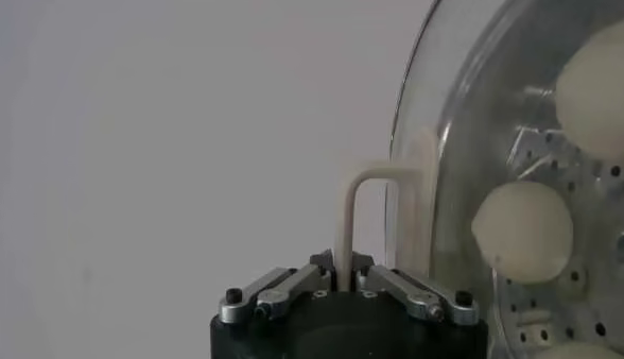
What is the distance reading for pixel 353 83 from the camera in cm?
42.8

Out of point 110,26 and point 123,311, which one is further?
point 123,311

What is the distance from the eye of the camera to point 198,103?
42.8 centimetres

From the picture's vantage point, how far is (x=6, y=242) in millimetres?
495

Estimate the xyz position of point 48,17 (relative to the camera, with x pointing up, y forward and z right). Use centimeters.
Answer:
(18.4, 39.9, -30.0)

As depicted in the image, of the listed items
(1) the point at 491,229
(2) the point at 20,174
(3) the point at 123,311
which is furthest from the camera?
(3) the point at 123,311

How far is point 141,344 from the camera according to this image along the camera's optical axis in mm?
546

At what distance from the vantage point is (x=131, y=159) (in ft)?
1.478

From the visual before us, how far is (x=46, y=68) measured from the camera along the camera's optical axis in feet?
1.367

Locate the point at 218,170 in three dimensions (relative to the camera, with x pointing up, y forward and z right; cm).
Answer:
(1.2, 45.2, -12.1)

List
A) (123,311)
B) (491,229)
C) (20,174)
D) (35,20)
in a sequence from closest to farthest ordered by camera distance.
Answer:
(491,229) < (35,20) < (20,174) < (123,311)

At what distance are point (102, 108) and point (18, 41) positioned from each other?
0.365ft

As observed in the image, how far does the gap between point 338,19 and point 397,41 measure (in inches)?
3.02

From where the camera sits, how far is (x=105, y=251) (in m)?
0.497

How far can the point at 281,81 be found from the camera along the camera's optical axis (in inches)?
16.52

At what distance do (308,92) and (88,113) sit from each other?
0.273 m

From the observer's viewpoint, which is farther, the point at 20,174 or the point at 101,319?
the point at 101,319

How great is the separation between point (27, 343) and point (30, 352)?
0.017 meters

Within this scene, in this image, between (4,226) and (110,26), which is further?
(4,226)

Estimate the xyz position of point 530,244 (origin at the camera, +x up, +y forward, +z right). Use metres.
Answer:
(-0.047, 0.248, 0.158)

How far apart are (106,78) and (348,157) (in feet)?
1.020

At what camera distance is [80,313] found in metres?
0.535

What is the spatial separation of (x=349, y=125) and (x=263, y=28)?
0.506ft
